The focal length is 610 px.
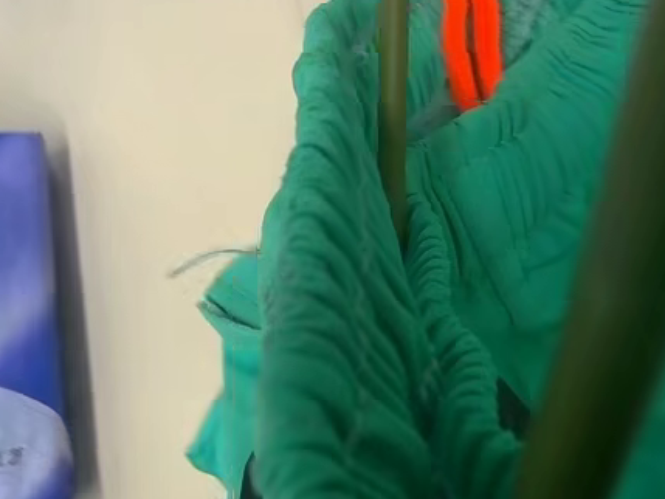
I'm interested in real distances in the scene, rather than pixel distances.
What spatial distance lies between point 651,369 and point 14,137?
15.67 inches

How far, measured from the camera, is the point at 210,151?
0.309 metres

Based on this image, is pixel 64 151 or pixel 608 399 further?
pixel 64 151

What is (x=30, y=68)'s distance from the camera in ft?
1.491

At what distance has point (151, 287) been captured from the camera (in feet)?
1.129

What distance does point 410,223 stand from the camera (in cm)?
10.4

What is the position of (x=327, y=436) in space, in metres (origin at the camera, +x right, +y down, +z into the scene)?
(-0.001, 0.021, 0.068)

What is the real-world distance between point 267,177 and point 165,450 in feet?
0.551

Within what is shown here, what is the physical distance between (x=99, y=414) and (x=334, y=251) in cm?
35.2

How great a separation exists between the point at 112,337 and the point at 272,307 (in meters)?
0.323

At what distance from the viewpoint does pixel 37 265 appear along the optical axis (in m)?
0.366

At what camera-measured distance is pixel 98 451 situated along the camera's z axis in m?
0.384

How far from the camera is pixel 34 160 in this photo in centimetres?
37.8

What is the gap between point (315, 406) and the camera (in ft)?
0.230

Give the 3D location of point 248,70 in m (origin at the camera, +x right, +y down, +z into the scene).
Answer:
(-0.040, -0.085, 0.291)

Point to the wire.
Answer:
(391, 75)

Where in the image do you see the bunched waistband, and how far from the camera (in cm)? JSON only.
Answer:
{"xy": [348, 414], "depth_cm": 7.1}

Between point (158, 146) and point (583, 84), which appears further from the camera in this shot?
point (158, 146)

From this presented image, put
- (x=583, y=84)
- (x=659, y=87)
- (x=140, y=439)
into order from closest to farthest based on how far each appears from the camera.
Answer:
(x=659, y=87), (x=583, y=84), (x=140, y=439)
